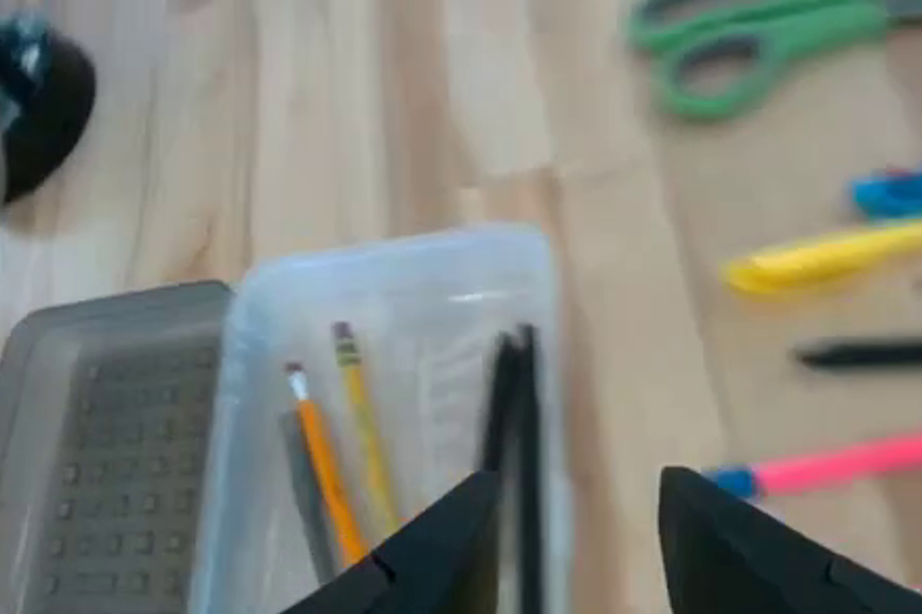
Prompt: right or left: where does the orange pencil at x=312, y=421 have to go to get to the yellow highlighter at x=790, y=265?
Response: right

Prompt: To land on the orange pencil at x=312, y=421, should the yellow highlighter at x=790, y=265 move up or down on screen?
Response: down

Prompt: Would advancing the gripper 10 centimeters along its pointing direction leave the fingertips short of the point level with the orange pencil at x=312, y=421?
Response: Yes.

